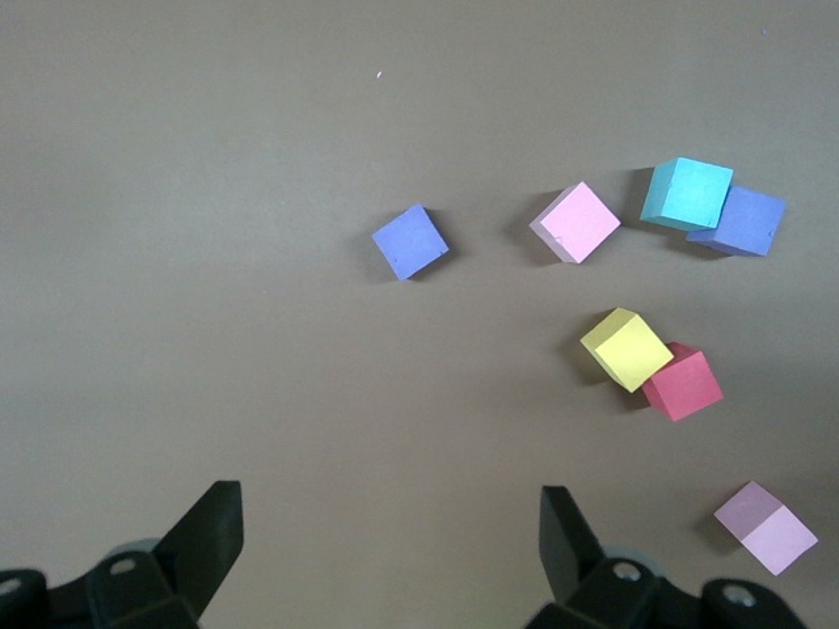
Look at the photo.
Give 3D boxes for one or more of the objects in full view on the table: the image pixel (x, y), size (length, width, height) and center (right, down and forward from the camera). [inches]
1. blue cube: [684, 193], [2.7, 2.7, 2.4], [11.0, -5.0, 21.6] in
2. yellow cube: [622, 343], [2.9, 2.5, 2.4], [8.9, 1.4, 22.4] in

